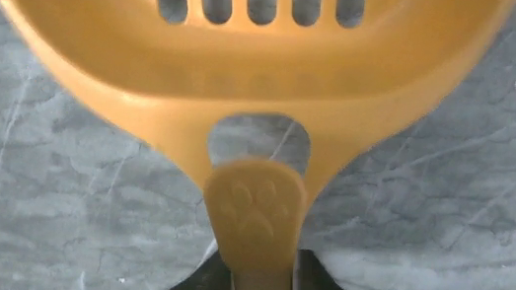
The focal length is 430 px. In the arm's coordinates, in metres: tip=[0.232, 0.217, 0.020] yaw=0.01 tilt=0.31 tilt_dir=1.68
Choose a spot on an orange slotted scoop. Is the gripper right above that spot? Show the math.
Orange slotted scoop: at (164, 77)
Where the gripper would land: (264, 257)
Offset right in the picture ≈ -0.020 m
Offset up in the picture ≈ 0.068 m
Picture right, in the arm's axes = (cos(yaw), sin(yaw)) = (cos(0.01), sin(0.01)) = (1.000, 0.010)
Picture up, in the arm's axes = (-sin(yaw), cos(yaw)) = (-0.010, 1.000)
Move = offset right × picture right + offset up × picture up = -0.020 × (1.000, 0.010) + 0.068 × (-0.010, 1.000) = (-0.021, 0.068) m
Goal = tip + move = (0.232, 0.217) + (-0.021, 0.068) = (0.211, 0.285) m
Distance to move = √((-0.021)² + 0.068²) = 0.071 m
Lined up (within 0.02 m)? 0.071 ≥ 0.02, so no
